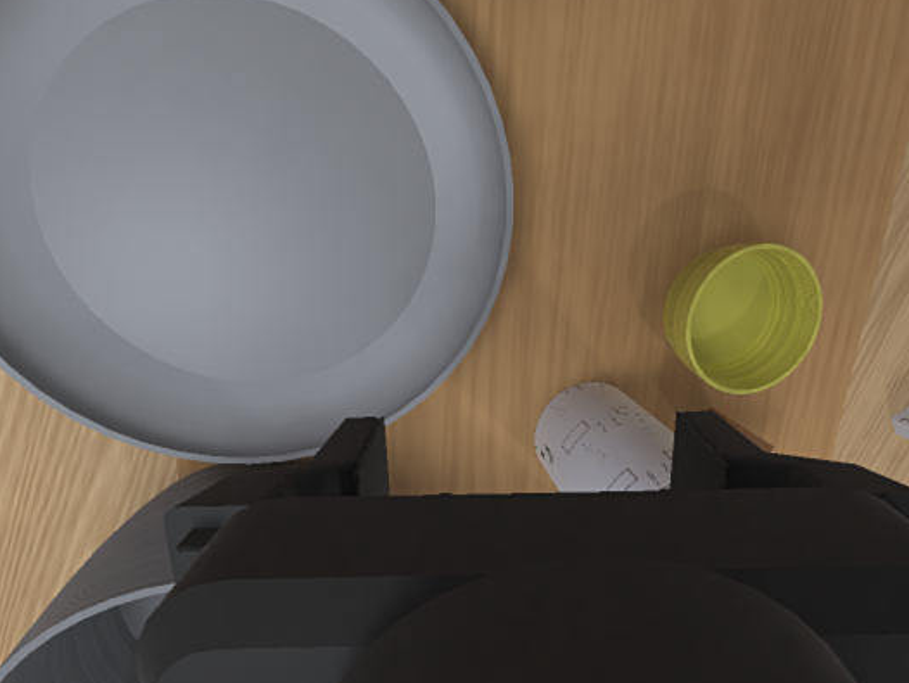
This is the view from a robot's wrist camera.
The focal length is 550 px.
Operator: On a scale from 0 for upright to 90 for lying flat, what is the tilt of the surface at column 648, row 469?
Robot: approximately 0°
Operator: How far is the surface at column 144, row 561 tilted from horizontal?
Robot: approximately 89°
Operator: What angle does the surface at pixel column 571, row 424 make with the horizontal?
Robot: approximately 90°
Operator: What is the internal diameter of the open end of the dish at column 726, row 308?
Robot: approximately 8.0 centimeters
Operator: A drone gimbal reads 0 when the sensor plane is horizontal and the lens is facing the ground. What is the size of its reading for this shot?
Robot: approximately 18°
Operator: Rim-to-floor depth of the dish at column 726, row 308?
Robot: approximately 3.3 centimeters
